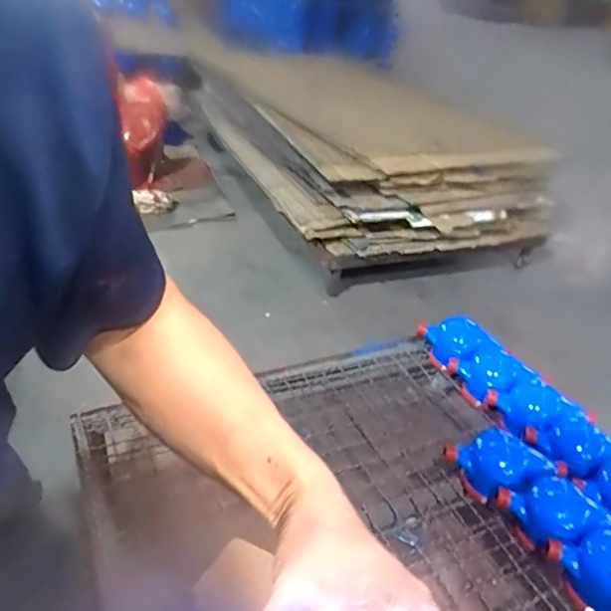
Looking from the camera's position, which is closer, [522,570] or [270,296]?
[522,570]

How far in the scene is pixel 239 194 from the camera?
6.369 ft

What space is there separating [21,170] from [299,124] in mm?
1465

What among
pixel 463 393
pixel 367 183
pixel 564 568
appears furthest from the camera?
pixel 367 183

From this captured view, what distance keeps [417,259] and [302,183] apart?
0.393m

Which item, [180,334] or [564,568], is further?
[564,568]

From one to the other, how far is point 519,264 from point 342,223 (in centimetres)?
69.6

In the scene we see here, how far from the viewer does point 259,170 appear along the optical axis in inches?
67.88

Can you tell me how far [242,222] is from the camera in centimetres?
178.2

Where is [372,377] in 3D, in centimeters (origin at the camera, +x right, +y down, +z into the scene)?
(11.7, 12.6, 98.0)

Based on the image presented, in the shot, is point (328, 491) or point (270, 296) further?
point (270, 296)

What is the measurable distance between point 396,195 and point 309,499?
1132mm

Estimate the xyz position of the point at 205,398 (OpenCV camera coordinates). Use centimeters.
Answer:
(-6.6, 6.1, 37.0)

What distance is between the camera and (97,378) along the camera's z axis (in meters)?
0.986

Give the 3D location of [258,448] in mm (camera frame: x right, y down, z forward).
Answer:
(-29, 89, 350)

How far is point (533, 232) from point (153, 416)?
1.423 meters

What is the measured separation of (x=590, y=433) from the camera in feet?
2.604

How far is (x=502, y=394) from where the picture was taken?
869mm

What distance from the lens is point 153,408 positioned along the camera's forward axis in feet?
1.261

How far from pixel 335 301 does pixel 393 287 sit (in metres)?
0.146

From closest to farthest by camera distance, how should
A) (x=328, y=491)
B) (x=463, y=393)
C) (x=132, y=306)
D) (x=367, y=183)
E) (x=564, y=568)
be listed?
(x=328, y=491)
(x=132, y=306)
(x=564, y=568)
(x=463, y=393)
(x=367, y=183)

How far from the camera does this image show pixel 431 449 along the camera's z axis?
85.7 cm

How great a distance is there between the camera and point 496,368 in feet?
2.979
